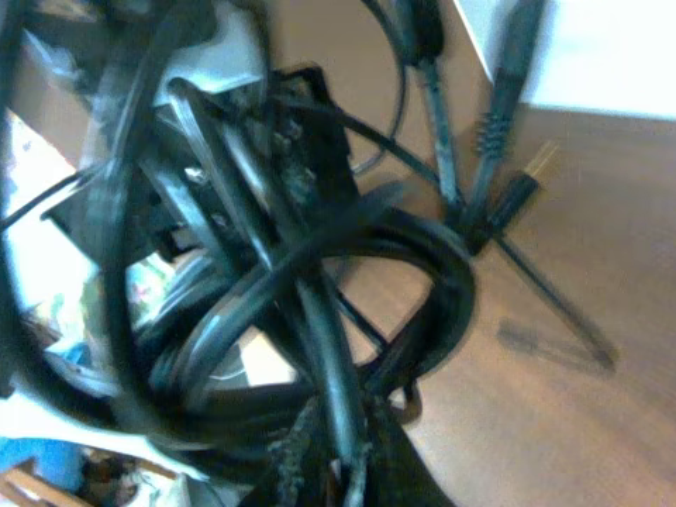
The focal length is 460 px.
The camera is separated from the point at x=531, y=379 by 0.508 m.
Depth-wise, the point at x=582, y=179 exceeds the point at x=478, y=483 by 0.251 m.
In the comparison between the point at x=566, y=73 and the point at x=630, y=289, the closer to the camera is the point at x=630, y=289.
